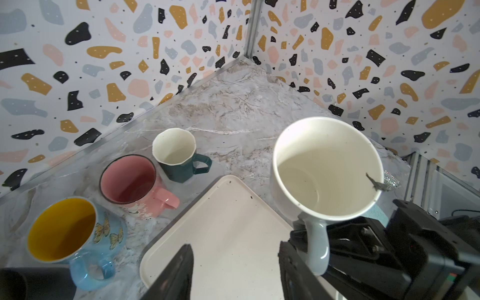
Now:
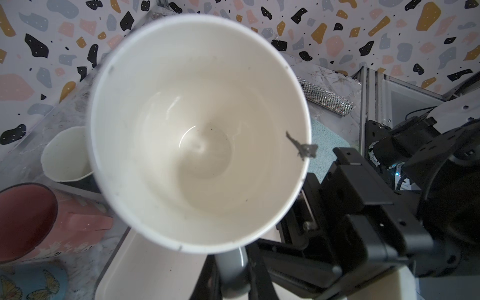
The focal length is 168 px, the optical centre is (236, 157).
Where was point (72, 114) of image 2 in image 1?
[165, 116]
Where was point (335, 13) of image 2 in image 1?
[396, 100]
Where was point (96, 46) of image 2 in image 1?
[195, 74]
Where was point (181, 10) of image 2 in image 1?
[259, 63]
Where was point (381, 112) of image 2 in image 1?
[428, 200]
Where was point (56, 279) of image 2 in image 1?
[123, 232]
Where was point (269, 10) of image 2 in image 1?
[334, 82]
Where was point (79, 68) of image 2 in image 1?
[179, 86]
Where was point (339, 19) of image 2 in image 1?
[398, 106]
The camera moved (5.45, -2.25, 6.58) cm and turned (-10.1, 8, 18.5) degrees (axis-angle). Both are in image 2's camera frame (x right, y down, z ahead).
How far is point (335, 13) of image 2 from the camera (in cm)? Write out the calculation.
Same point in image 1: (396, 100)
Lens distortion: small, but non-square pixels can throw off triangulation
Estimated depth ≈ 48.8 cm
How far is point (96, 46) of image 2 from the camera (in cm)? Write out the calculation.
Same point in image 1: (195, 74)
Lens distortion: small, but non-square pixels can throw off triangulation
Estimated depth ≈ 45.5 cm
